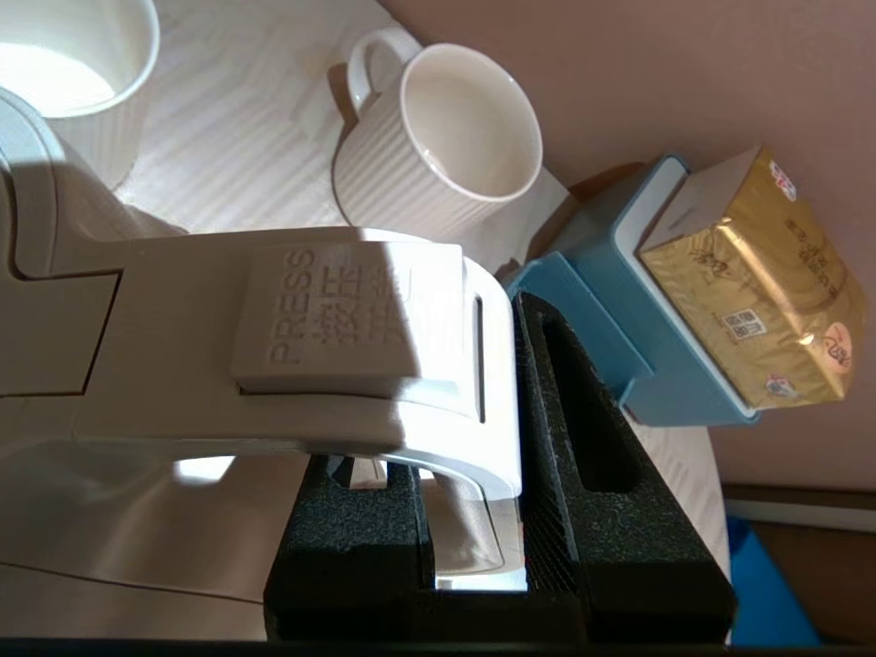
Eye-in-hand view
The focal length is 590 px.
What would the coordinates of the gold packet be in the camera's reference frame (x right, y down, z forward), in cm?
(18.8, -3.4, 33.1)
